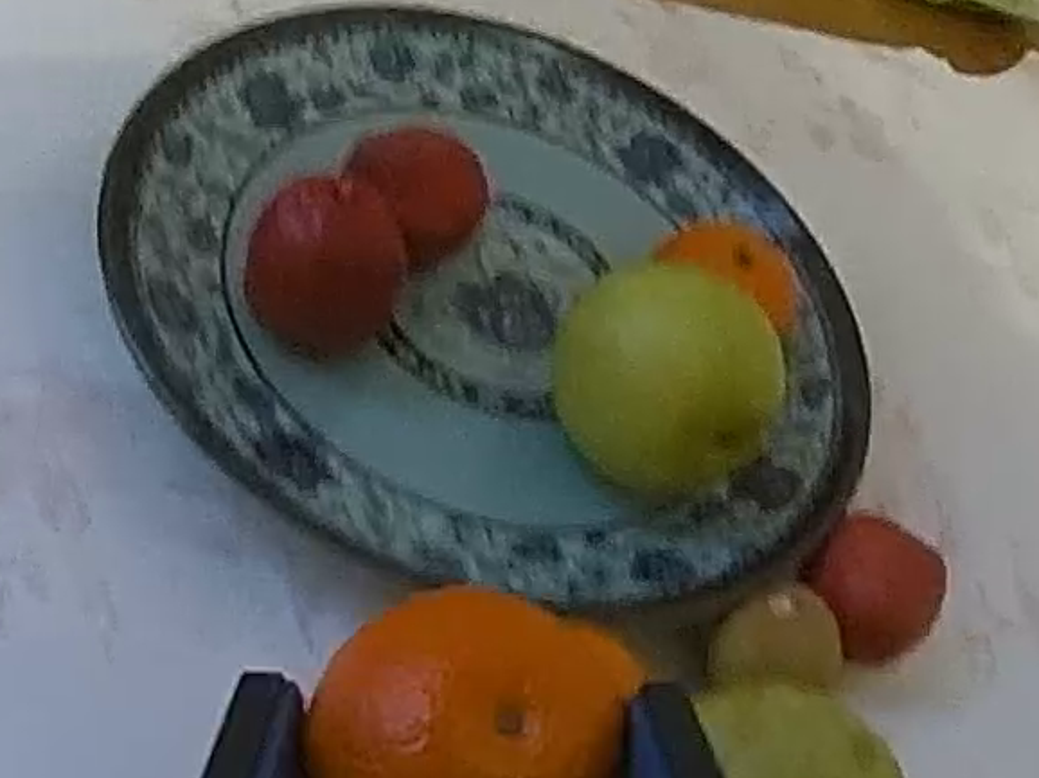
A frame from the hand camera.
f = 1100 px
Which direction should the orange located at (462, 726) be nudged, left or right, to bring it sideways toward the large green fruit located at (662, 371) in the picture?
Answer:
right
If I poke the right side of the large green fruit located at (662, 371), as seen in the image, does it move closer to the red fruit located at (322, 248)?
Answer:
yes
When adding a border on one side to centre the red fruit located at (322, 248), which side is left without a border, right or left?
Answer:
right
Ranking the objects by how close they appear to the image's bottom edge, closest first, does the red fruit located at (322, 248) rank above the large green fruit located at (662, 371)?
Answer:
no
